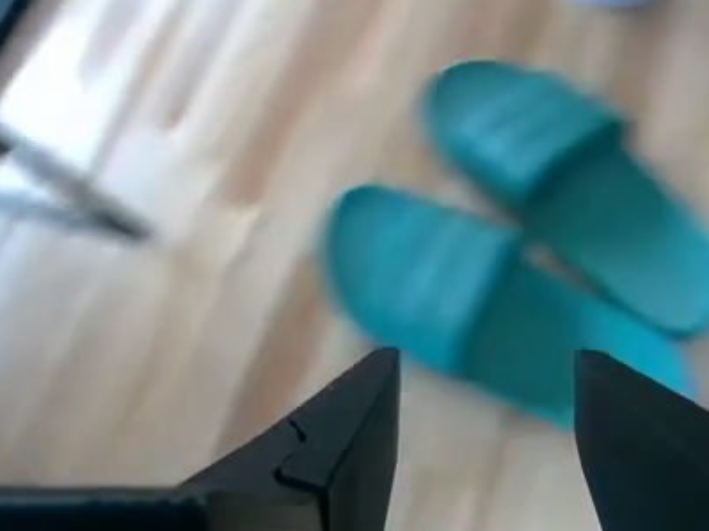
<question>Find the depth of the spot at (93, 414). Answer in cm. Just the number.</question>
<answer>43.3</answer>
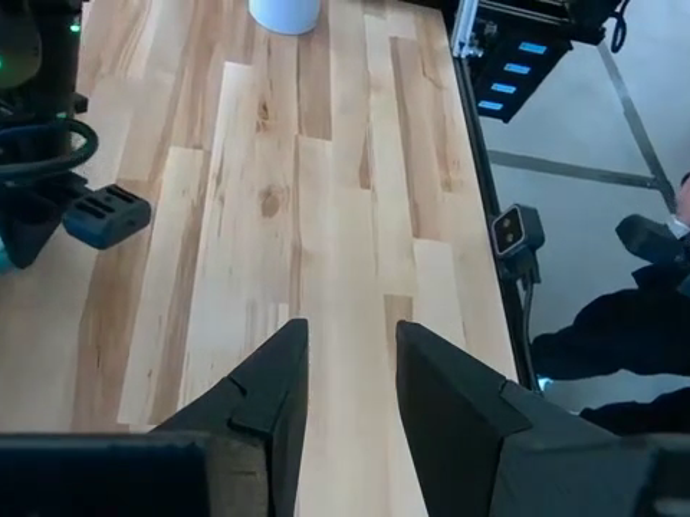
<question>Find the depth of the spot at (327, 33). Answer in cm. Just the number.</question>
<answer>64.3</answer>
